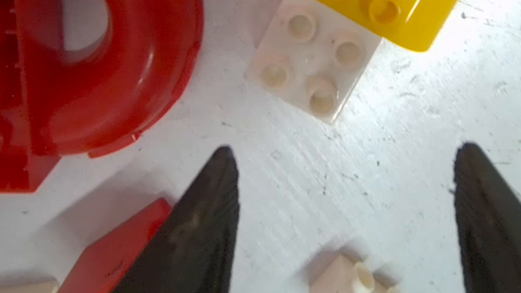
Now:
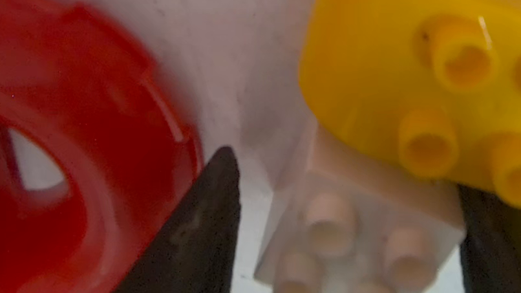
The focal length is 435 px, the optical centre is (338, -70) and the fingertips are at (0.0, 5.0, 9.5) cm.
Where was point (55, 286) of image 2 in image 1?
[85, 108]
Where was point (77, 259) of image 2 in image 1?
[110, 80]
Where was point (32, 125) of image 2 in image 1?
out of view
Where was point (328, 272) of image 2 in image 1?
[297, 55]
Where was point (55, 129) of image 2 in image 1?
out of view
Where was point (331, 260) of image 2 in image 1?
[300, 44]
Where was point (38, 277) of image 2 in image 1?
[72, 102]
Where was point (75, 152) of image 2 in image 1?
out of view
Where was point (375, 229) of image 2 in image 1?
[328, 24]
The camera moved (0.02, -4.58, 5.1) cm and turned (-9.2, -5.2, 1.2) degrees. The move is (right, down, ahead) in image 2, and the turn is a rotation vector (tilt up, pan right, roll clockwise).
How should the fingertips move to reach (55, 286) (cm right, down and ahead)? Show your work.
Match in image 1: (85, 108)
Lens distortion: small
With the camera's turn undone = (85, 108) rotated by (9.2, 5.2, -1.2) degrees = (149, 29)
Disparity in y = 29 - 286 = -257 px
Pixels from centre = 29 - (-70) = 99 px
Depth = (focal length · move down - pixels from centre · move ahead) / disparity = (435 · (-4.58) - 99 · 5.1) / (-257) = (-1992.3 - 504.9) / (-257) = -2497.2 / (-257) = 9.7 cm
Right of the camera ≈ -6.4 cm
Down from the camera ≈ 7.5 cm
From the fingertips = (right, down, depth) - fingertips = (-6.4, 7.5, 9.7) - (0.0, 5.0, 9.5) = (-6.4, 2.5, 0.2) cm
Would the fingertips close on that exact spot? no
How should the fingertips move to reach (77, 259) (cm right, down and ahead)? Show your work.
Match in image 1: (110, 80)
Lens distortion: small
With the camera's turn undone = (110, 80) rotated by (9.2, 5.2, -1.2) degrees = (168, 5)
Disparity in y = 5 - 259 = -254 px
Pixels from centre = 5 - (-70) = 75 px
Depth = (focal length · move down - pixels from centre · move ahead) / disparity = (435 · (-4.58) - 75 · 5.1) / (-254) = (-1992.3 - 382.5) / (-254) = -2374.8 / (-254) = 9.3 cm
Right of the camera ≈ -5.6 cm
Down from the camera ≈ 6.6 cm
From the fingertips = (right, down, depth) - fingertips = (-5.6, 6.6, 9.3) - (0.0, 5.0, 9.5) = (-5.6, 1.6, -0.2) cm
Would the fingertips close on that exact spot? no
